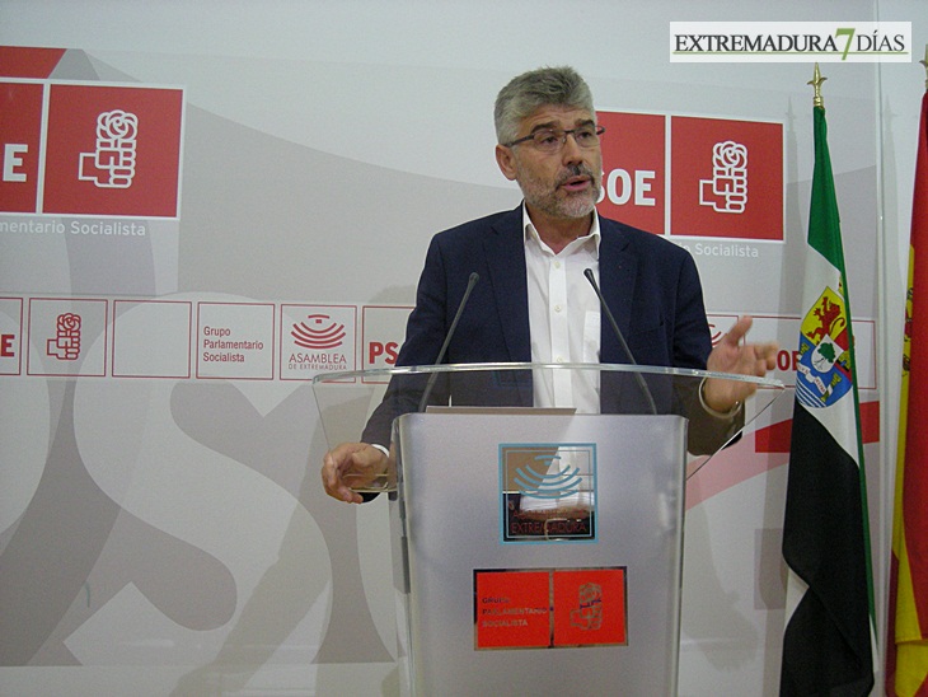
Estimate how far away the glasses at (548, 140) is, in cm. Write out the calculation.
Edge pixels: (506, 144), (602, 135)
Actual size ~ 16.0 cm
Size in pixels = sqrt((602 - 506)**2 + (144 - 135)**2) = 96 px
Focal length ~ 1180 px
Depth = focal length * actual size / size in pixels = 1180 * 16.0 / 96 = 196.7 cm
